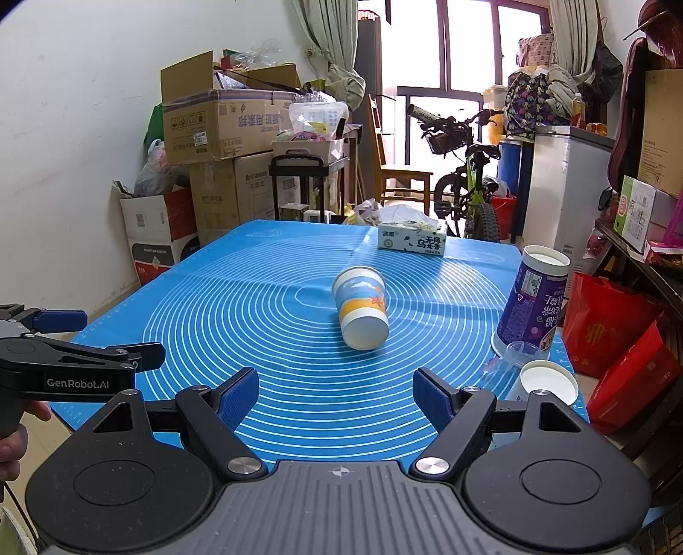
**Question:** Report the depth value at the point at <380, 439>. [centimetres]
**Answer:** 25.3

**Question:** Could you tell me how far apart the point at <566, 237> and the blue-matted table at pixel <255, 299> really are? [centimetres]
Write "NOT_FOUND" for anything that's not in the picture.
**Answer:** 138.9

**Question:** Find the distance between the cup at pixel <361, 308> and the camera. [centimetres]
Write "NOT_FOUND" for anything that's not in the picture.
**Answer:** 34.0

